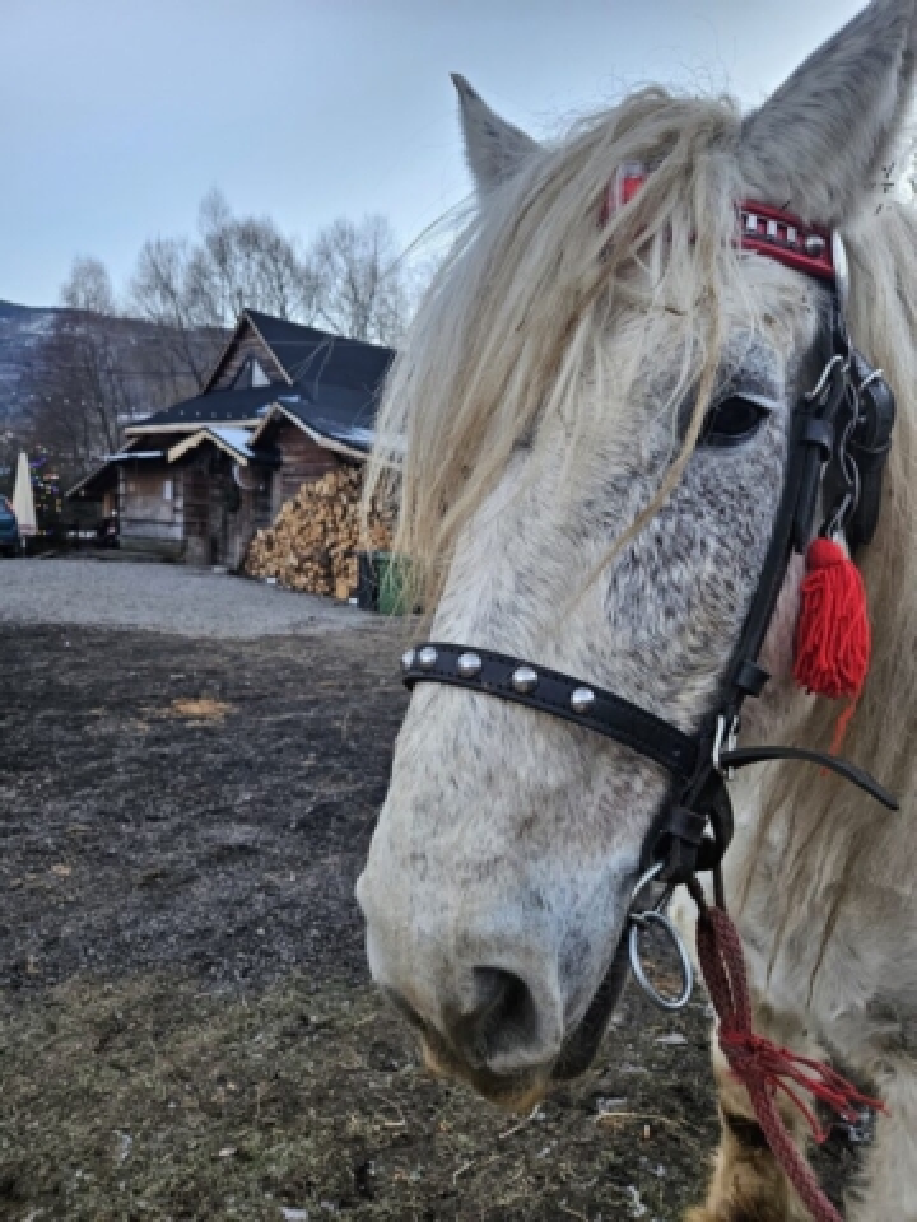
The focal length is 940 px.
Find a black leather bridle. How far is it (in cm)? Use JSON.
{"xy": [714, 754], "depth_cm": 65.0}
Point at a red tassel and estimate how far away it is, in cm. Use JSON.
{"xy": [831, 625], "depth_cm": 65.6}
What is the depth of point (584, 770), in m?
0.639
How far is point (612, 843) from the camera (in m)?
0.640
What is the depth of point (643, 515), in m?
0.642
